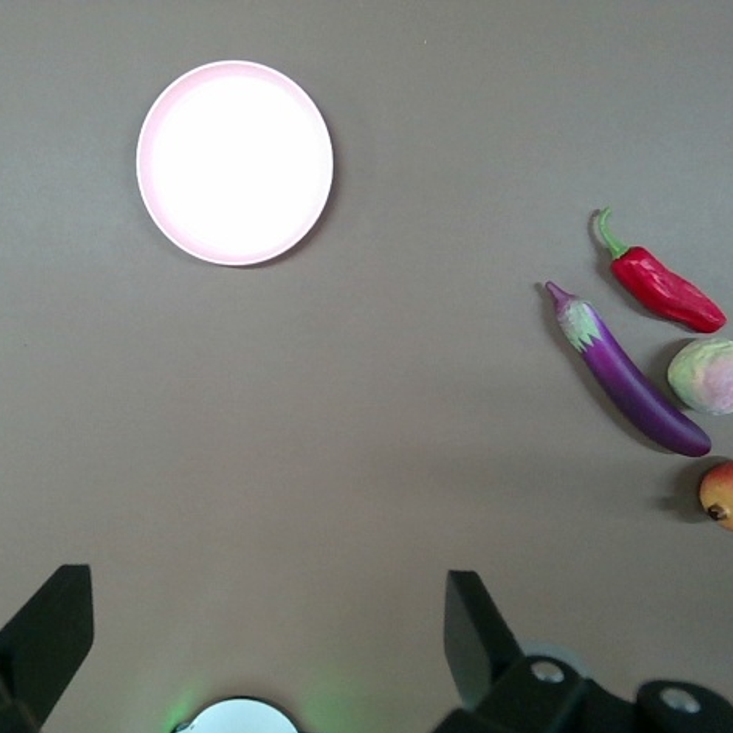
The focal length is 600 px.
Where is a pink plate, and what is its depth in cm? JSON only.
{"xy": [234, 165], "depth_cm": 61.9}
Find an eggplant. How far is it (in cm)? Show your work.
Position in the image: (626, 372)
Edges: (551, 298), (693, 456)
Span in pixels = √((693 − 551)² + (456 − 298)²) = 212 px
Real span ≈ 23.0 cm
Distance from the camera = focal length × real span / span in pixels = 600 × 23.0 / 212 = 65.1 cm
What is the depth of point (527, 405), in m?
0.657
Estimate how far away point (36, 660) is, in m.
0.121
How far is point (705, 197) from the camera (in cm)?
61.8
